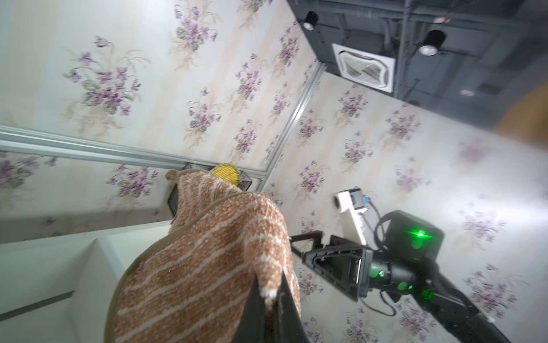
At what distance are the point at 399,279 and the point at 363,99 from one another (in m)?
0.707

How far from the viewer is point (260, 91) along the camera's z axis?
71.2cm

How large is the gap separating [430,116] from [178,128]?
0.882 metres

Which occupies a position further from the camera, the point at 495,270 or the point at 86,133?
the point at 495,270

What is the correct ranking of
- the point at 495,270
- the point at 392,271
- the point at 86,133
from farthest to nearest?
the point at 495,270
the point at 86,133
the point at 392,271

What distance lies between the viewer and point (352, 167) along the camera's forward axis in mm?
822

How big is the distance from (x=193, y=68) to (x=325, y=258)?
512 mm

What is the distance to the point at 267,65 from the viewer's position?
674 mm

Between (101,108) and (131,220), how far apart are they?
0.316 m

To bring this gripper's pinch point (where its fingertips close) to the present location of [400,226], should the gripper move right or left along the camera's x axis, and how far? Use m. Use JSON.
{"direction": "right", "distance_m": 0.207}

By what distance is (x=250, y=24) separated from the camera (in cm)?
55.5

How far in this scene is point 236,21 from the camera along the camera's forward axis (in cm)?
52.2

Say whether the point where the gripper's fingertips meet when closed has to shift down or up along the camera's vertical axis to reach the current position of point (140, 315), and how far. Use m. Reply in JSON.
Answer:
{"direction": "down", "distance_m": 0.027}

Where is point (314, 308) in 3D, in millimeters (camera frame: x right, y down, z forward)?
(184, 553, 816)

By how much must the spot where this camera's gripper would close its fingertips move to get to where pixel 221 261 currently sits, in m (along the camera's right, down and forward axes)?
(-0.028, -0.003, 0.011)

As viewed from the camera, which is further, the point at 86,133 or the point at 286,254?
the point at 86,133

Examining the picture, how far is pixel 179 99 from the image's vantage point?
51.1 cm

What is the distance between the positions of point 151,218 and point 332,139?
2.486 feet

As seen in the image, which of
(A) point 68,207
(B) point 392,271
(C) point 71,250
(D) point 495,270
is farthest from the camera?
(D) point 495,270

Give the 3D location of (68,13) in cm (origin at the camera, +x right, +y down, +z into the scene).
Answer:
(-32.9, -23.8, 31.0)

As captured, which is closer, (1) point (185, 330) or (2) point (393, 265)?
(1) point (185, 330)

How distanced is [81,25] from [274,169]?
0.769 metres

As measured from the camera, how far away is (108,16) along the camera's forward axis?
0.345 meters

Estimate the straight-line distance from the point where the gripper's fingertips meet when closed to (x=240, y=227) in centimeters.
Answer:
3.0

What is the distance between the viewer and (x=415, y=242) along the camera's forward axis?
0.294m

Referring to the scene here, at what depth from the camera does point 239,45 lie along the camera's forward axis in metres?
0.562

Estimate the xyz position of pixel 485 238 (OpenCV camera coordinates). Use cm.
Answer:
(69.6, 20.8, 61.9)
